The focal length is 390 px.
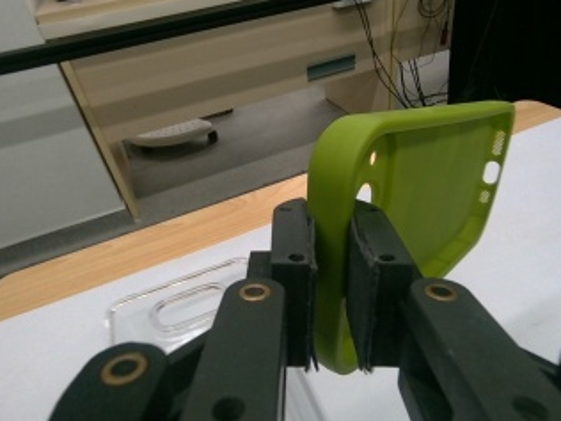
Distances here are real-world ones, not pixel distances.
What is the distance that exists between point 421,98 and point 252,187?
83.5 cm

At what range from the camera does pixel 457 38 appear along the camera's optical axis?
1294 mm

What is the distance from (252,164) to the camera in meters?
1.713

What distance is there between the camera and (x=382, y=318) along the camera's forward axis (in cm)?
7.3

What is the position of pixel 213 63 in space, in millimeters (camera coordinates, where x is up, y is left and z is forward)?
(503, 227, 1312)

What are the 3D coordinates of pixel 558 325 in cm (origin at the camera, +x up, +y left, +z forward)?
(-8.6, -20.6, 28.1)

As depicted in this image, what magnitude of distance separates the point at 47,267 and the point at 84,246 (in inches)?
41.42

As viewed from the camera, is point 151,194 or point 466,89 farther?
point 151,194

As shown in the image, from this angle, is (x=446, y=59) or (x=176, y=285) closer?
(x=176, y=285)

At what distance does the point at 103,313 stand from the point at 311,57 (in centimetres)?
129.5

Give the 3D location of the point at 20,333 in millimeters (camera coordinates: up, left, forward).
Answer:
(-107, 228, 339)

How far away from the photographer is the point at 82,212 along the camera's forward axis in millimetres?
1392

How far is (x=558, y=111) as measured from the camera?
0.564 m

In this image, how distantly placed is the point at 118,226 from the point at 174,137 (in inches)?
21.61

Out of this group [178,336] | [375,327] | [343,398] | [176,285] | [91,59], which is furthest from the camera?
[91,59]

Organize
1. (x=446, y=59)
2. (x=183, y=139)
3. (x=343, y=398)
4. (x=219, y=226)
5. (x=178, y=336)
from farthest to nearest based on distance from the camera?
(x=183, y=139) > (x=446, y=59) > (x=219, y=226) > (x=178, y=336) > (x=343, y=398)

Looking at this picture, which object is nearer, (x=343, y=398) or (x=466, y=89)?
(x=343, y=398)

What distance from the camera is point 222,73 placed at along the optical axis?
4.418 ft

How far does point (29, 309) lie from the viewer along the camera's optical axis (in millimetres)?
389

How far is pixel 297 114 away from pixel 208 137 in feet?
1.609

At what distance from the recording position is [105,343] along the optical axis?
32.0 cm

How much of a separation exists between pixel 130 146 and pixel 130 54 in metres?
0.866

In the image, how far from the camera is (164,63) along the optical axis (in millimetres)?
1253
